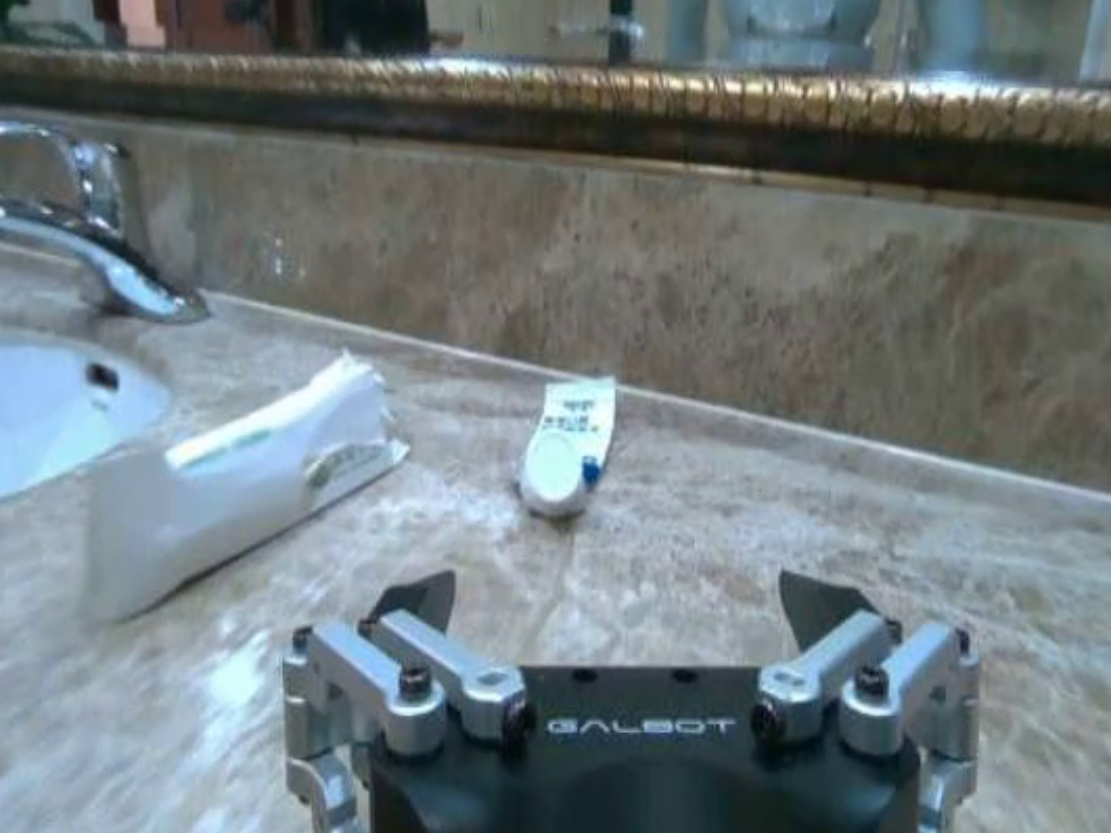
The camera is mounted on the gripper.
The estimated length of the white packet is 15 cm.
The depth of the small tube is 35 cm.
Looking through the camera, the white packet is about 30 cm away.
